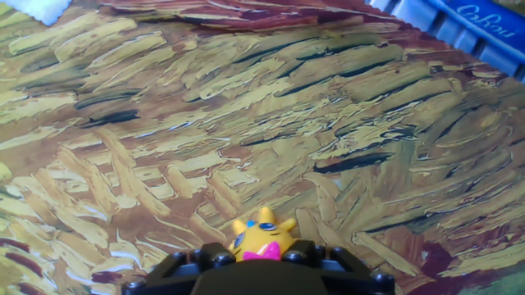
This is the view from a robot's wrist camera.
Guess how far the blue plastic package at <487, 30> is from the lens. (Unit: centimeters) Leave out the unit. 29.3
